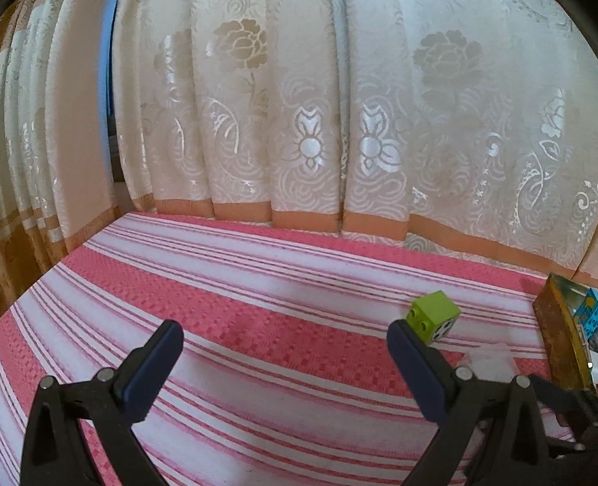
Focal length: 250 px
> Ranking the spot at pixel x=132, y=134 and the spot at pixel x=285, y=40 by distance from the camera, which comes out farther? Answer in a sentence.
I'd go with the spot at pixel x=132, y=134.
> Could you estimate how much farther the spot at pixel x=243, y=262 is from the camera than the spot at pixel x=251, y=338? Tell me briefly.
Close to 89 mm.
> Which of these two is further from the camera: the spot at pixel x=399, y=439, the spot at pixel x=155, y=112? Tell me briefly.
the spot at pixel x=155, y=112
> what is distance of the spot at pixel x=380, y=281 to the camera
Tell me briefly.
Looks like 256 mm.
